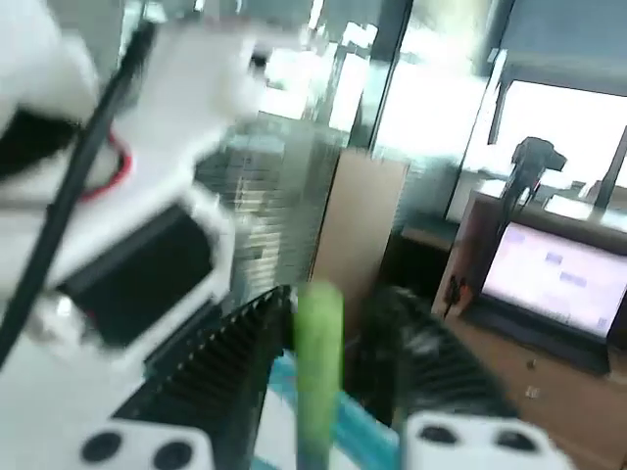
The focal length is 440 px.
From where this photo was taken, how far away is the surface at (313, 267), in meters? 1.249 meters
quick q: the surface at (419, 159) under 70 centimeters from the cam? No
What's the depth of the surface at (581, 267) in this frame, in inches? 43.9 inches
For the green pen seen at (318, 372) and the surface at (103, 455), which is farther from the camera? The green pen seen at (318, 372)
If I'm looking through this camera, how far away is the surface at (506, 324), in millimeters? 1144 millimeters
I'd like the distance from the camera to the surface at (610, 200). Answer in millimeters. 1681 millimeters
